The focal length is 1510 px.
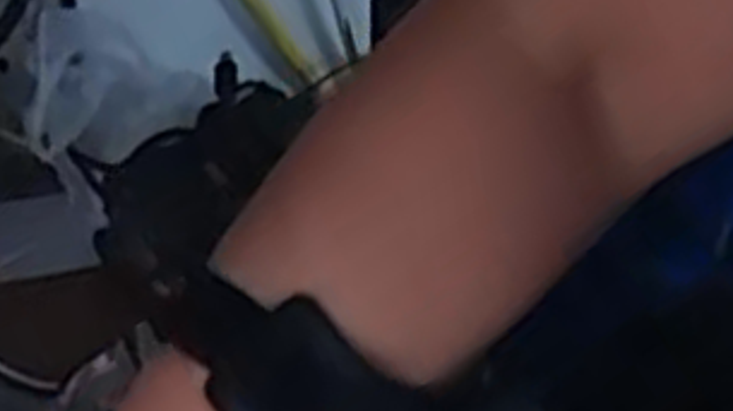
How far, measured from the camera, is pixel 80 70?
0.72m

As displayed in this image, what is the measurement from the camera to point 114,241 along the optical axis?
2.203ft

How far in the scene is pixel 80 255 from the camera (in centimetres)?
72.2

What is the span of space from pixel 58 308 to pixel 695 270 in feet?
0.93

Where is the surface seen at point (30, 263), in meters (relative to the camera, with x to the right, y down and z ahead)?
(-0.161, 0.028, 0.718)

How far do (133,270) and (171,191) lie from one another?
0.174ft

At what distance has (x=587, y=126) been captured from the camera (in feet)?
1.20

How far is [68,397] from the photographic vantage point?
58.2cm

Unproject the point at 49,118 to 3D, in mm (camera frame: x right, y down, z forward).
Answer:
(-151, -41, 710)

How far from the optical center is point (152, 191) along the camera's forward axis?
2.304 feet

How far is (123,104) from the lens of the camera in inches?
28.88

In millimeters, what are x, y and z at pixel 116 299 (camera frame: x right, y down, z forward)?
(-112, 42, 672)

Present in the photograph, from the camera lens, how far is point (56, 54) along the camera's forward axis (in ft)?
2.29

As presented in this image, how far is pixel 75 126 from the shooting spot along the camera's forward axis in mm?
720
